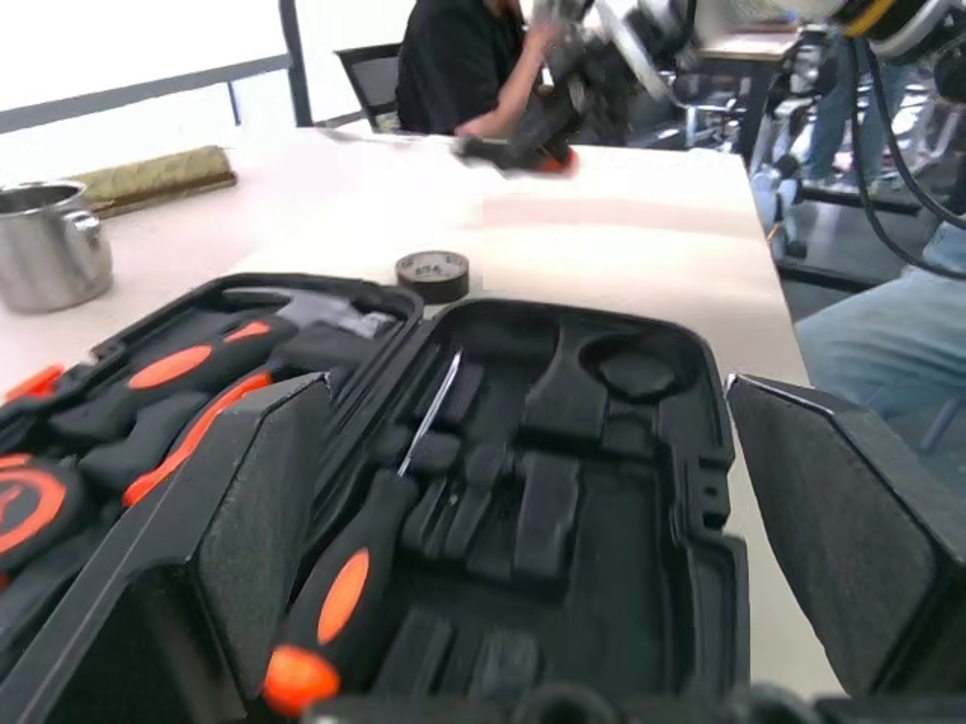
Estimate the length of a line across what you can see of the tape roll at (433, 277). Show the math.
True size: about 4.7 cm
Edges: (397, 277), (468, 277)
Apparent size = 468 - 397 = 71 px
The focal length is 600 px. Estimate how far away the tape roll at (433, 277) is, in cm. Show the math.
Depth = focal length * true size / apparent size = 600 * 4.7 / 71 = 39.7 cm
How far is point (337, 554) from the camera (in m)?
0.192
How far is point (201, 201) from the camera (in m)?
0.588
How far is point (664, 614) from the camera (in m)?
0.184
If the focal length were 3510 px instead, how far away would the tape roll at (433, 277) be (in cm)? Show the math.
Depth = focal length * true size / apparent size = 3510 * 4.7 / 71 = 232.4 cm
